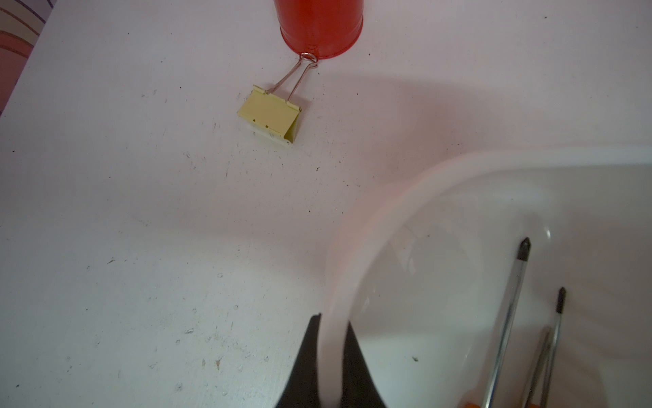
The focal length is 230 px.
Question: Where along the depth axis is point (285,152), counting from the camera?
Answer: The camera is 22.1 cm from point (285,152).

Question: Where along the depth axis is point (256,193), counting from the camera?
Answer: The camera is 21.4 cm from point (256,193).

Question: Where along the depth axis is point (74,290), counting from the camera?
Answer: The camera is 20.5 cm from point (74,290).

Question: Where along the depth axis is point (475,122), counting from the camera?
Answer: The camera is 21.7 cm from point (475,122).

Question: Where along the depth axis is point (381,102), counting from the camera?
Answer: The camera is 22.7 cm from point (381,102).

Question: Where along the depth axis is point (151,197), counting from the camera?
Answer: The camera is 22.0 cm from point (151,197).

